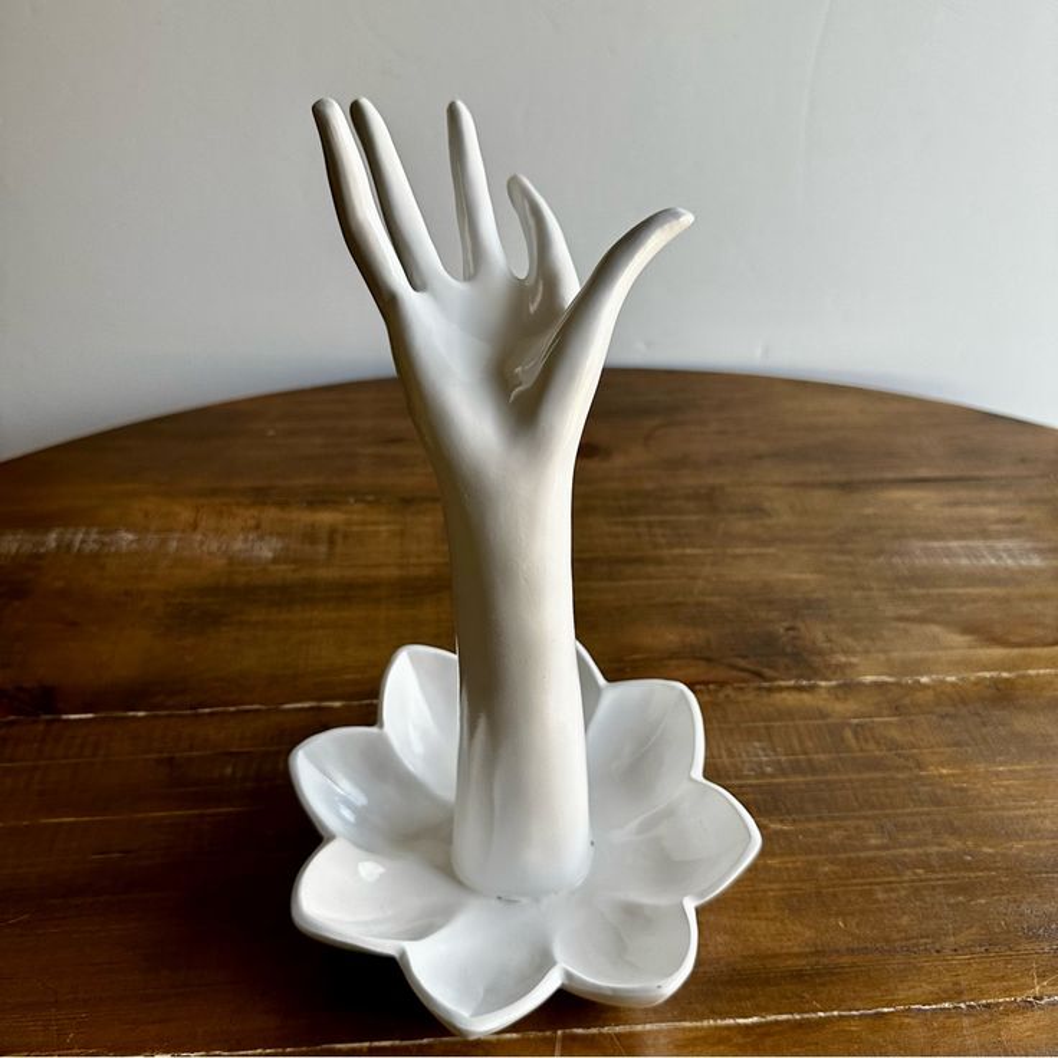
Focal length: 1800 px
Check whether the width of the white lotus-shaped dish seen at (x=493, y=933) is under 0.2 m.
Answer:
Yes.
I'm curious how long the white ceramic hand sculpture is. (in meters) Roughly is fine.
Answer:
0.23 m.
